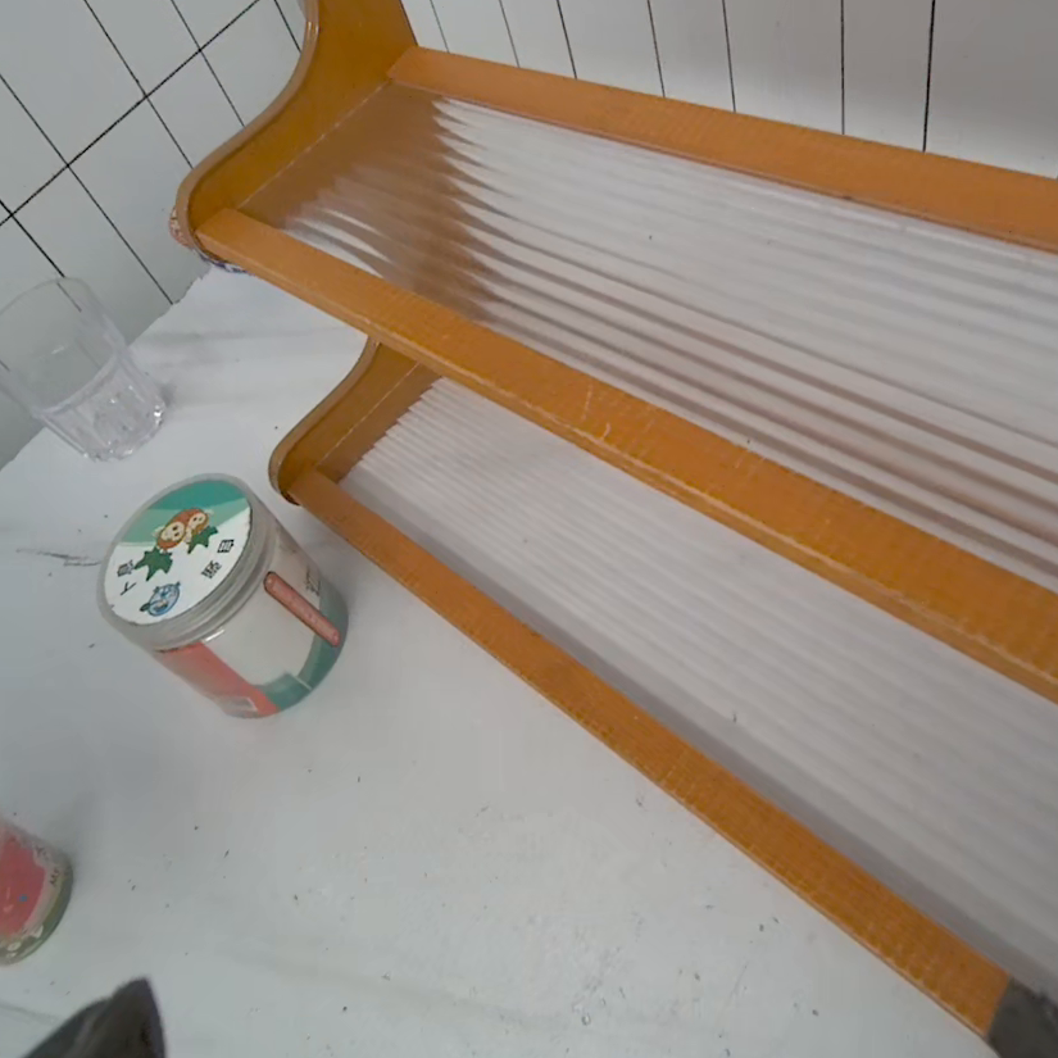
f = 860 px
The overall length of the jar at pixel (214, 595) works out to 12 cm.
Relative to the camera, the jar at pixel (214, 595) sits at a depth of 38 cm.
